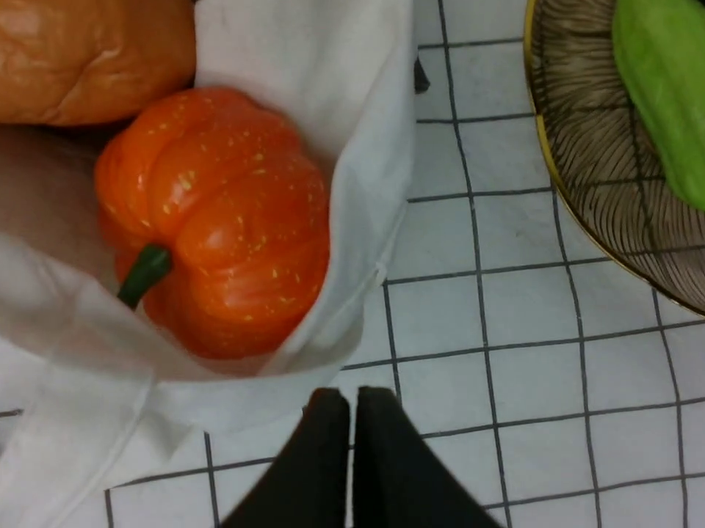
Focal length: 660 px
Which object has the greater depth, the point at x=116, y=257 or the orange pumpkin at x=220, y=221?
point at x=116, y=257
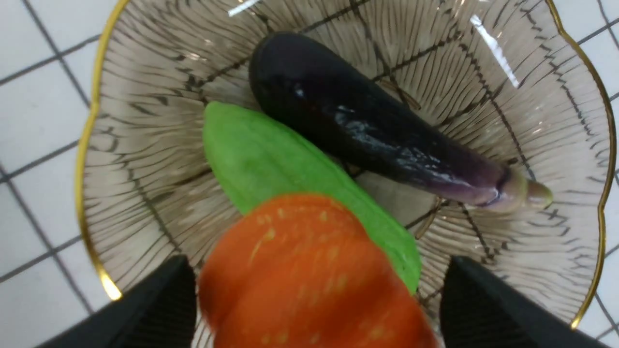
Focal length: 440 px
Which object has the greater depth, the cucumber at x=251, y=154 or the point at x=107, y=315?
cucumber at x=251, y=154
